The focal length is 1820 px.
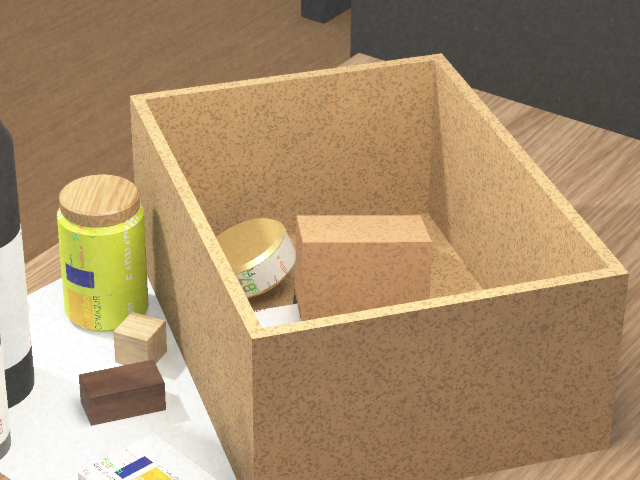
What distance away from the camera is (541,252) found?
1528 millimetres

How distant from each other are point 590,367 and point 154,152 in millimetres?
418

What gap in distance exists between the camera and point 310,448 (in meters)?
1.386

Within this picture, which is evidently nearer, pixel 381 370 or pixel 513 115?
pixel 381 370

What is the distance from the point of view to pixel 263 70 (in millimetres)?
3700

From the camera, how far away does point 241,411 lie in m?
1.389

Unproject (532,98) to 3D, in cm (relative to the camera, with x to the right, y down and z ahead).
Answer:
(23.2, -15.4, 199.1)

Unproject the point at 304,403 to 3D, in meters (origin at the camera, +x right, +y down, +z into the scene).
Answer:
(-0.012, 0.122, 1.362)

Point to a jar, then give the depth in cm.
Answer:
[102,251], 157.0 cm

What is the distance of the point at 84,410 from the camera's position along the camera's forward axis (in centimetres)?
152.0

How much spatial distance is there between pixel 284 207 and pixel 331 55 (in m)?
2.054

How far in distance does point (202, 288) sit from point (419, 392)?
0.199 metres

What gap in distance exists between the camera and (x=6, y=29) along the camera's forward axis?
3.855 metres

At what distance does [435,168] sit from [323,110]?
0.132 metres

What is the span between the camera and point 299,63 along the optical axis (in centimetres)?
372.9

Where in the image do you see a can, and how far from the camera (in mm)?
[258, 254], 1623 mm

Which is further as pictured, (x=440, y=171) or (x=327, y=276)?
(x=440, y=171)

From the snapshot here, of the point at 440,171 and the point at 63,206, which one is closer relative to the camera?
the point at 63,206

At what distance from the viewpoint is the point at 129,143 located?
135.21 inches
